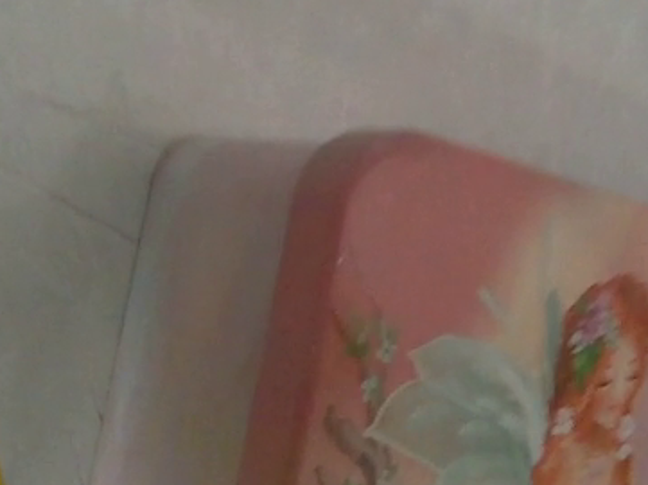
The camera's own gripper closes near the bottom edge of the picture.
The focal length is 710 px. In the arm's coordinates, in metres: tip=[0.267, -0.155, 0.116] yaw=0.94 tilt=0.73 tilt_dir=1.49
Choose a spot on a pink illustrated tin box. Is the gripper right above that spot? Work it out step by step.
Pink illustrated tin box: pixel (435, 383)
Spot straight below the gripper: (308, 454)
Gap right in the image ≈ 0.024 m
Gap up in the image ≈ 0.005 m
Image right, in the arm's axes = (cos(yaw), sin(yaw)) = (cos(0.94), sin(0.94)) = (0.590, 0.808)
Image up, in the arm's axes = (-sin(yaw), cos(yaw)) = (-0.808, 0.590)
Move = gap right × image right + gap up × image up = 0.024 × (0.590, 0.808) + 0.005 × (-0.808, 0.590) = (0.010, 0.022) m
Target = tip + move = (0.267, -0.155) + (0.010, 0.022) = (0.277, -0.133) m
Distance to move = √(0.010² + 0.022²) = 0.024 m
Lined up (within 0.02 m)? 0.024 ≥ 0.02, so no
